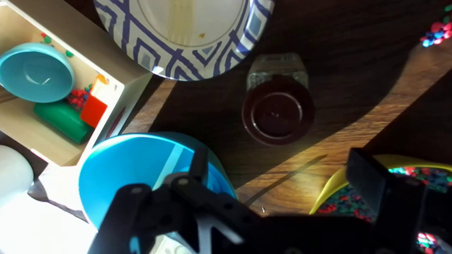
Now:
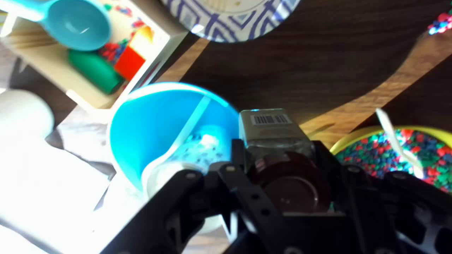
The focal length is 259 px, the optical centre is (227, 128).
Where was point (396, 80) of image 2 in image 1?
[391, 102]
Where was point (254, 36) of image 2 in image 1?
[219, 72]
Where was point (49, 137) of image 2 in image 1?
[32, 189]
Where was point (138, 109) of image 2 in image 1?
[110, 157]
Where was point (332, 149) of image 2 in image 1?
[325, 187]
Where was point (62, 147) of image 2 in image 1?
[46, 199]
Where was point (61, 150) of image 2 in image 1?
[46, 202]
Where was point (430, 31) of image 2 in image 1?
[425, 44]
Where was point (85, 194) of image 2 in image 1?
[76, 243]
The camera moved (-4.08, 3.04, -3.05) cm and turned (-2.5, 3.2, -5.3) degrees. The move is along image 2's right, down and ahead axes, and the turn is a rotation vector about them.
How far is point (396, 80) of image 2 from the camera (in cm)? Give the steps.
Same point in image 1: (391, 102)
Lens distortion: small
Corrected for the turn = (391, 102) rotated by (2.5, -3.2, 5.3) degrees = (374, 106)
Parallax in y = 106 − 80 = 26 px
Pixels from centre = 106 − 128 = -22 px
Depth = (focal length × move down − pixels from centre × move ahead) ÷ parallax = (259 × 3.04 − (-22) × (-3.05)) ÷ 26 = (787.36 − 67.1) ÷ 26 = 720.26 ÷ 26 = 27.7 cm
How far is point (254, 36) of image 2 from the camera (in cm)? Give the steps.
Same point in image 1: (219, 72)
Lens distortion: small
Corrected for the turn = (219, 72) rotated by (2.5, -3.2, 5.3) degrees = (210, 59)
Parallax in x = 210 − 254 = -44 px
Pixels from centre = 210 − 227 = -17 px
Depth = (focal length × move right − pixels from centre × move ahead) ÷ parallax = (259 × (-4.08) − (-17) × (-3.05)) ÷ (-44) = (-1056.72 − 51.85) ÷ (-44) = -1108.57 ÷ (-44) = 25.2 cm
